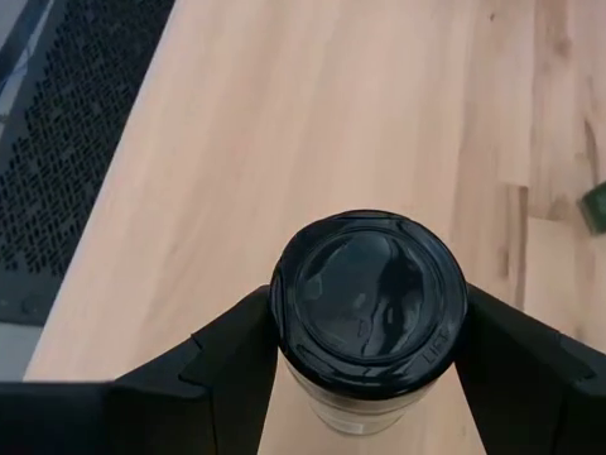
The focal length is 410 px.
What's the depth to the point at [6, 63] (centimeters)? Return JSON.
=> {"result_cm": 139.3}
How far from the camera would you say the point at [1, 52] is (centimeters)? Return JSON.
=> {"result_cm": 140.8}
If I'm looking through this camera, how far away is the point at [602, 290] (centimeters)? Return JSON.
=> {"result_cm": 35.6}
Please estimate how far the point at [316, 190] lies from the point at [6, 63]. [centimeters] Return JSON.
=> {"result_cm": 159.6}
